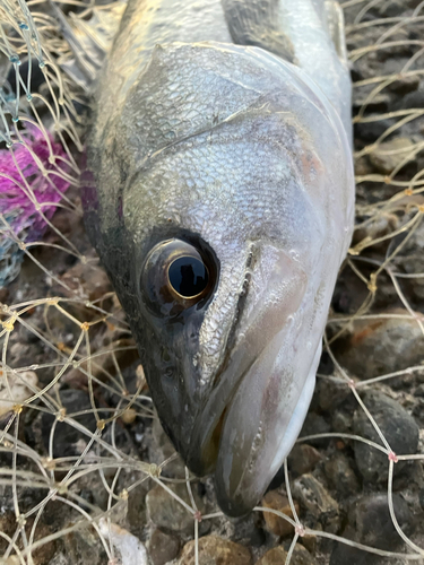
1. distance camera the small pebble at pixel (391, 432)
approximately 17.4 centimetres
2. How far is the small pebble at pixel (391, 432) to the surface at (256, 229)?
approximately 8.2 centimetres
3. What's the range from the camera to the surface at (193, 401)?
approximately 14.3 centimetres
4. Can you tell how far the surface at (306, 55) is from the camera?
approximately 20.6 centimetres
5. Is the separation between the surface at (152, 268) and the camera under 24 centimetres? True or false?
true
